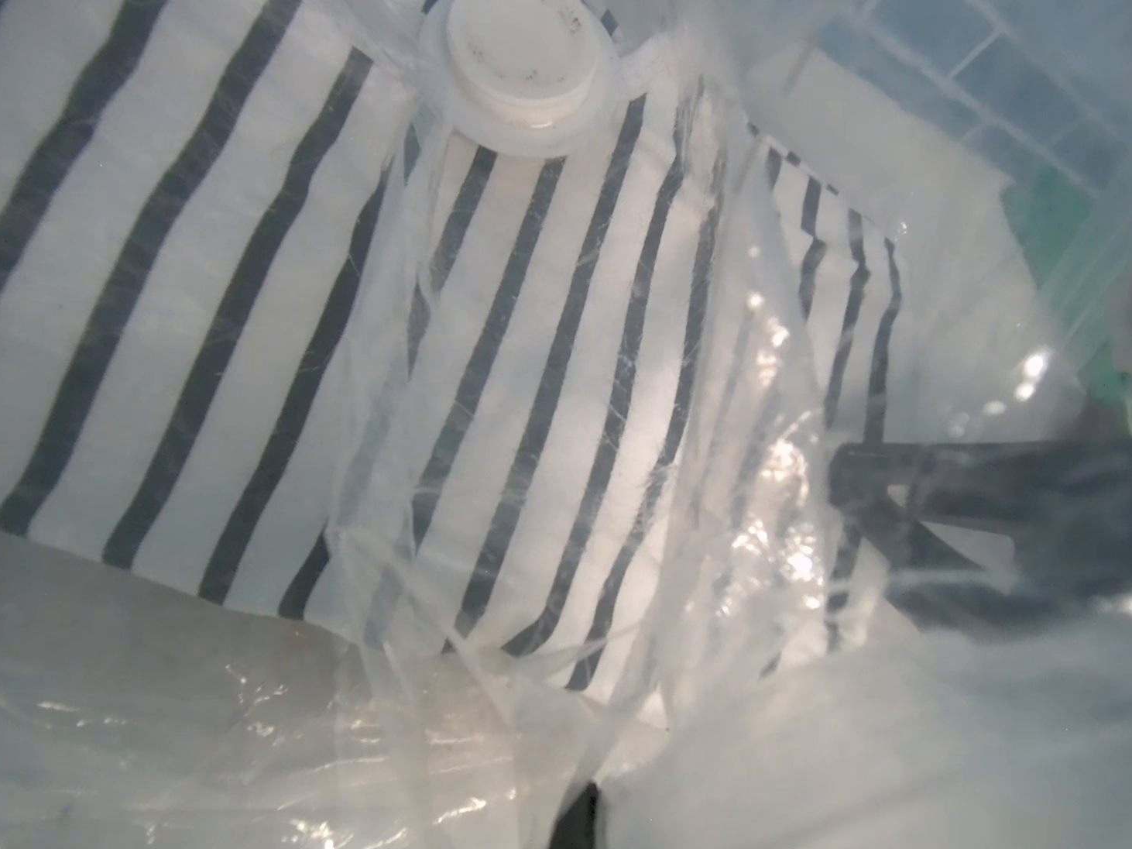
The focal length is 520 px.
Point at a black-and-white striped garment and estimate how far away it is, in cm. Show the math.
Pixel: (116, 292)
Opposite edges: (229, 605), (358, 49)
Apparent size = √((358 − 229)² + (605 − 49)²) = 571 px
Real size ≈ 16.1 cm
Depth = focal length × real size ÷ apparent size = 520 × 16.1 ÷ 571 = 14.7 cm
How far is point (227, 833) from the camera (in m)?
0.14
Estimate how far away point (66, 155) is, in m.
0.14
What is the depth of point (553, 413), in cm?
15.6
